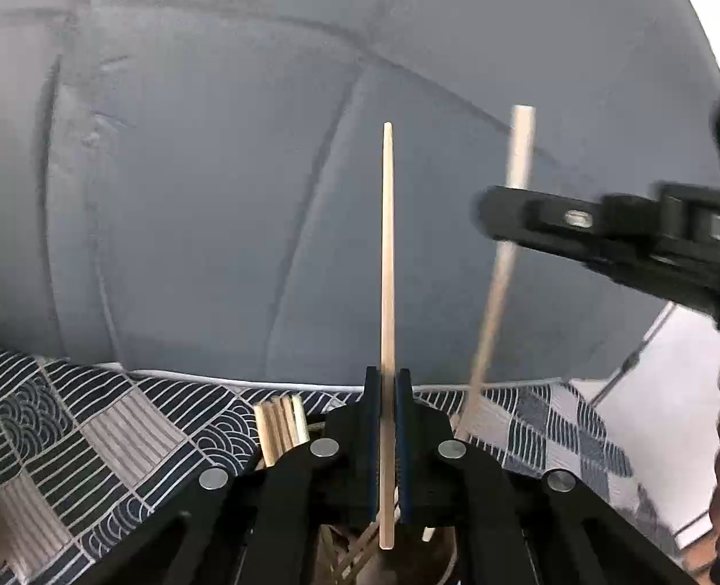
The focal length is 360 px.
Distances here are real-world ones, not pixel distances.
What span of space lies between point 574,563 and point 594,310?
1.680 ft

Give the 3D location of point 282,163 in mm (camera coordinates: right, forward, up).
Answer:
(-50, 214, 82)

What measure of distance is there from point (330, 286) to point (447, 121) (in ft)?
0.516

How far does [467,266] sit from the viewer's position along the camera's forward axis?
12.41 inches

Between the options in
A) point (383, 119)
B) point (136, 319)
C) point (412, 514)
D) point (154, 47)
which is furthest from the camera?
point (136, 319)

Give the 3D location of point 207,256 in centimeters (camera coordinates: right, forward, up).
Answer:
(-11.2, 24.3, 2.6)

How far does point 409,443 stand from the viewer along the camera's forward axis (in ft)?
0.267

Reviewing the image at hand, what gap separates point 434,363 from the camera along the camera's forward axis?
0.407 meters

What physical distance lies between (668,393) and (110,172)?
1.018 meters

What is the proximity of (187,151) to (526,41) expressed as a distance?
0.247m

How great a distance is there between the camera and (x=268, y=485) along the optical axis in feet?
0.217

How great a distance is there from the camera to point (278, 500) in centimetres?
6.2

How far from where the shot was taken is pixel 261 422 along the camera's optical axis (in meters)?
0.129

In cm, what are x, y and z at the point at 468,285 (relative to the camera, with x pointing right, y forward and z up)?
(10.5, 33.1, 0.7)

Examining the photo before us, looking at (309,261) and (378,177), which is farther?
(309,261)

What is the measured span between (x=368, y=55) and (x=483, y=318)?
291mm

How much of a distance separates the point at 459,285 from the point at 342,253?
0.123 metres

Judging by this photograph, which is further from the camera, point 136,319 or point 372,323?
point 372,323

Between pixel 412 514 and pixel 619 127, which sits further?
pixel 619 127

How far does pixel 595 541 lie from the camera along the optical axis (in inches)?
1.79

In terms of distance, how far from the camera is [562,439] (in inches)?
18.14

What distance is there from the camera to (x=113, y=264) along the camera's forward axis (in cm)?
22.3

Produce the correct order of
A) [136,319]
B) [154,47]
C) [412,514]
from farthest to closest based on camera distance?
[136,319]
[154,47]
[412,514]
